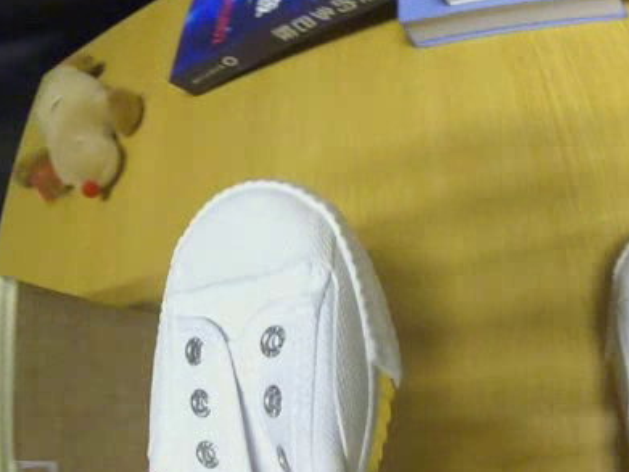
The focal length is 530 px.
Along the camera's viewing axis, the surface at (45, 182) is 552 mm out.
In the depth comparison of the brown fabric storage box at (49, 456) and the yellow table at (546, 166), the closer one is the brown fabric storage box.
Judging by eye, the small tan plush toy at (78, 131) is 540 mm from the camera.
The surface at (530, 129) has a depth from the camera of 313 mm.
Depth-wise, of the surface at (86, 397) and the surface at (12, 153), the nearer is the surface at (86, 397).
In this image, the depth of the surface at (402, 361) is roughly 311 mm.
